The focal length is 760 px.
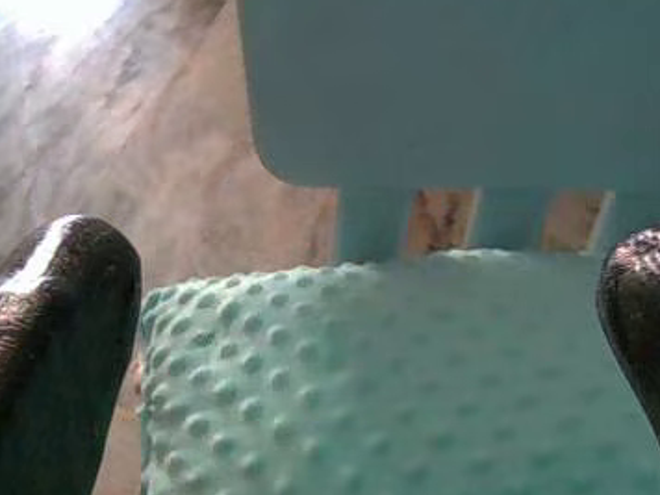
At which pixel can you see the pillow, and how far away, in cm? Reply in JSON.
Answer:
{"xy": [412, 456], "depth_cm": 34.3}

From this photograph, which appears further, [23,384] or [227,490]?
[227,490]

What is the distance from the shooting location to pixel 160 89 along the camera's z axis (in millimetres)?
1195

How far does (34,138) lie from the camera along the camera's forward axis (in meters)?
1.100

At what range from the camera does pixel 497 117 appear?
44.1 cm

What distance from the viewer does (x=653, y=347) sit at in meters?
0.091

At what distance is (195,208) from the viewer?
1051 mm

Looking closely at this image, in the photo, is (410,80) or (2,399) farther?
(410,80)

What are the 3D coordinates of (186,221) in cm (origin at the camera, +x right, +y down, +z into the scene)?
(-19.7, -3.6, 103.4)

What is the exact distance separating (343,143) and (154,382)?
171 millimetres

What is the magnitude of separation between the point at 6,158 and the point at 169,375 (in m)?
0.793

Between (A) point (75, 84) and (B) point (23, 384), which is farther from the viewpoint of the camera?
(A) point (75, 84)

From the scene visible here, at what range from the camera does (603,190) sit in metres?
0.486

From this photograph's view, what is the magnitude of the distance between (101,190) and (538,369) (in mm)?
810

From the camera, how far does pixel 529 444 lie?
34.9 cm

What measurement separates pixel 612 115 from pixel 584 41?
5.7 centimetres

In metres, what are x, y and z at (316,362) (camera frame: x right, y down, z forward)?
(-0.007, 0.057, 0.380)

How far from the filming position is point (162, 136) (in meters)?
1.132
